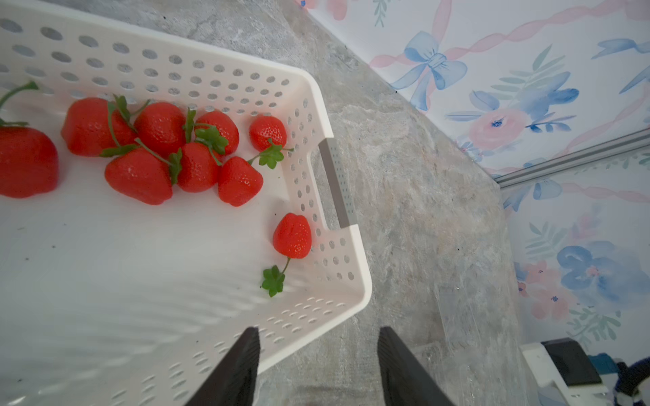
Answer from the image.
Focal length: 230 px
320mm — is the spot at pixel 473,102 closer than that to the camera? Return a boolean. False
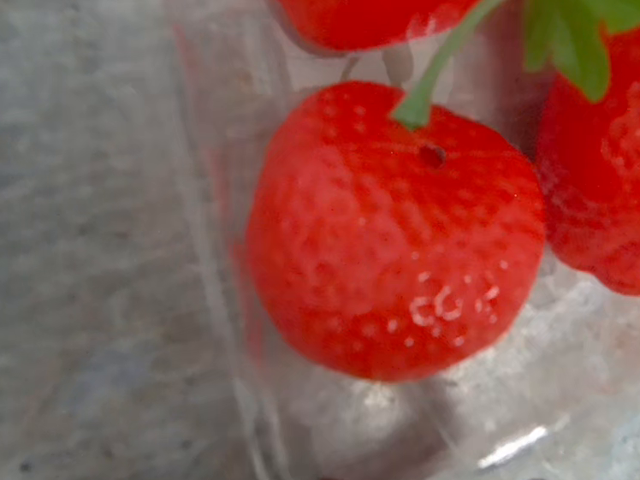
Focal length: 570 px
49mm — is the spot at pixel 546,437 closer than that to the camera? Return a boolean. False
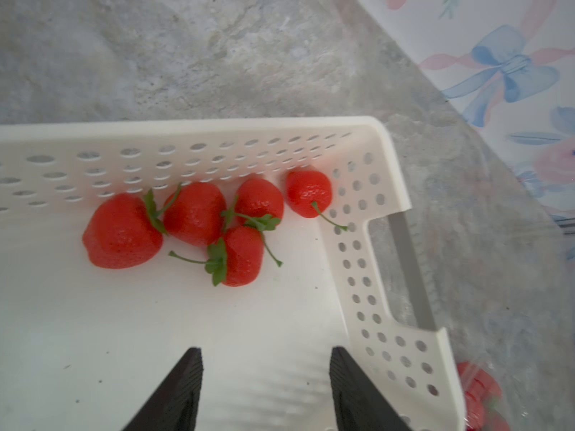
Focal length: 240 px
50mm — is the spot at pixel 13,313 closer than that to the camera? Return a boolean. False
